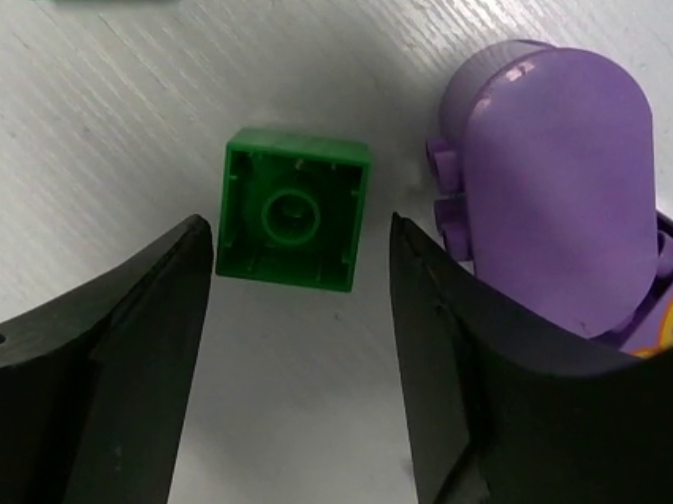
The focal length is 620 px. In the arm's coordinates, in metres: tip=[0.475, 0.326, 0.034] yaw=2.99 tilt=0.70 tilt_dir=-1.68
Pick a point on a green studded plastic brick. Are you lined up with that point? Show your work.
Green studded plastic brick: pixel (295, 190)
Going straight down, the gripper lands at: (298, 230)
Gap right in the image ≈ 0.000 m
Gap up in the image ≈ 0.012 m
Image right, in the arm's axes = (cos(yaw), sin(yaw)) = (cos(2.99), sin(2.99)) = (-0.989, 0.151)
Image up, in the arm's axes = (-sin(yaw), cos(yaw)) = (-0.151, -0.989)
Move = gap right * image right + gap up * image up = 0.000 * (-0.989, 0.151) + 0.012 * (-0.151, -0.989) = (-0.002, -0.012) m
New position = tip + move = (0.475, 0.326) + (-0.002, -0.012) = (0.473, 0.314) m
Distance to move = sqrt((-0.002)^2 + (-0.012)^2) = 0.012 m
Lined up (within 0.02 m)? 0.012 < 0.02, so yes
